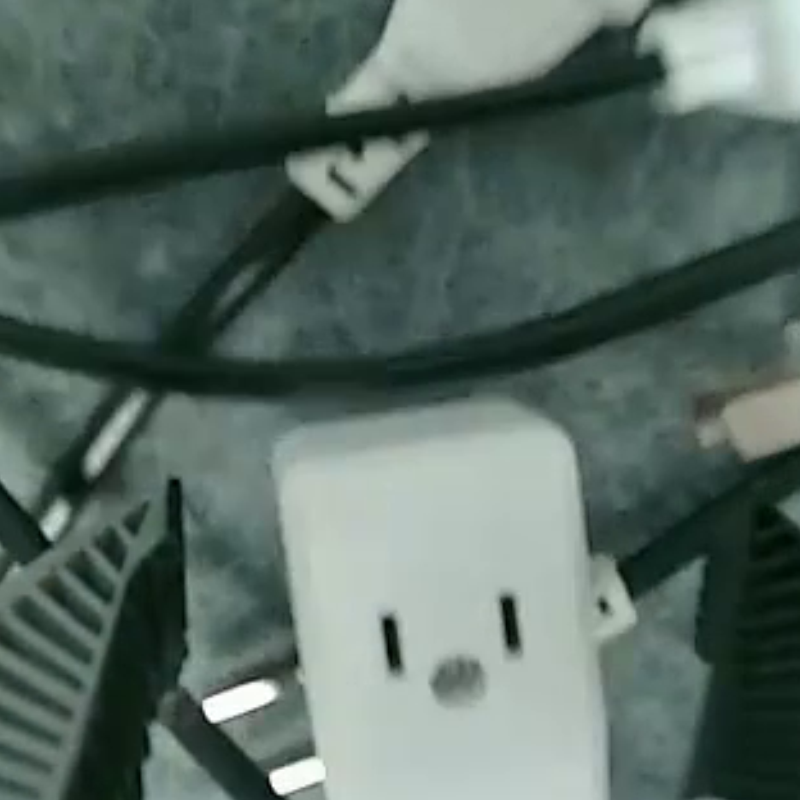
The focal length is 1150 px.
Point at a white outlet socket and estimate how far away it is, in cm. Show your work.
Pixel: (439, 634)
Edge pixels: (306, 688), (596, 651)
Span in the image = sqrt((596 - 306)^2 + (688 - 651)^2) = 292 px
Real span ≈ 2.9 cm
Depth = focal length * real span / span in the image = 1150 * 2.9 / 292 = 11.4 cm
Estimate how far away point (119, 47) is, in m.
0.13
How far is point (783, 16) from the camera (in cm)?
11.2
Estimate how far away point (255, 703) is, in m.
0.16
